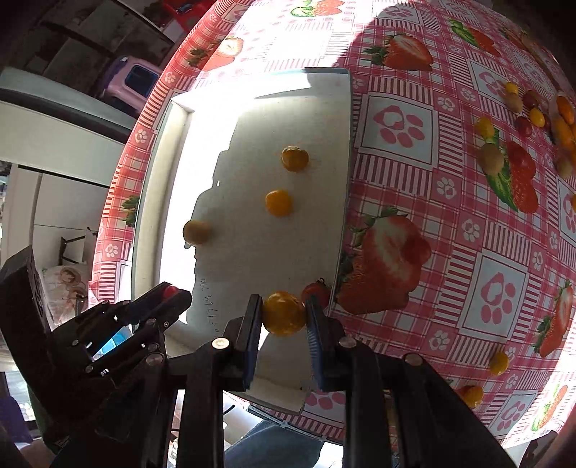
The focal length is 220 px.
Seen from the camera, which is farther off, the red strawberry-print tablecloth near (450, 252) or the yellow-orange tomato near (283, 313)?
Answer: the red strawberry-print tablecloth
Camera distance of the surface at (265, 63)?
Answer: roughly 20.5 cm
what is distance of the surface at (190, 223) to the camera
Answer: roughly 19.1 cm
Tell me how far into the scene the surface at (406, 366) sits, measured from the camera.
Answer: roughly 6.0 cm
In the actual world, the yellow-orange tomato near (283, 313) is how far from the surface at (190, 223)?
Answer: roughly 13.0 cm
